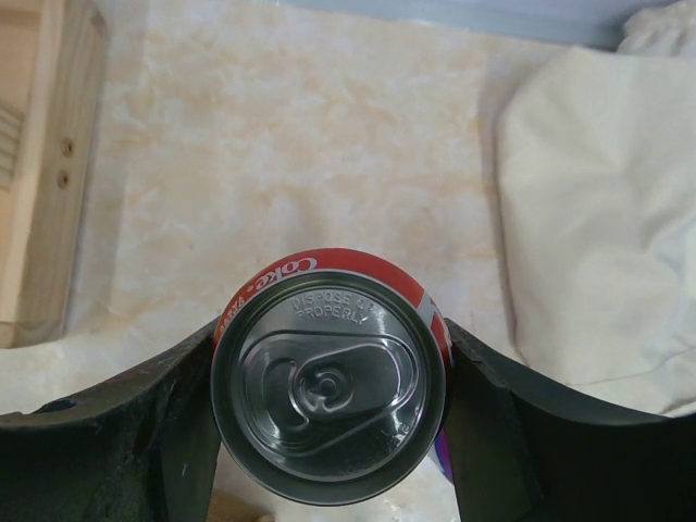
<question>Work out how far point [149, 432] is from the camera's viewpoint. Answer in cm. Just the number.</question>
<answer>7.4</answer>
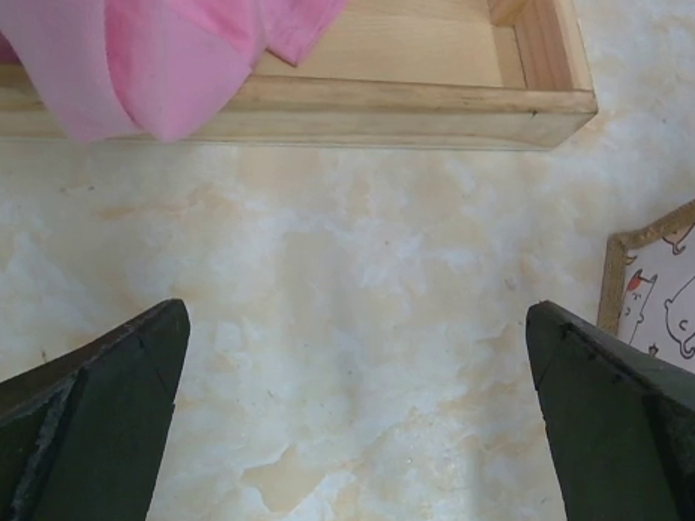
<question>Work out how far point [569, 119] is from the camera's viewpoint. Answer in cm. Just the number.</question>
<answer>35.5</answer>
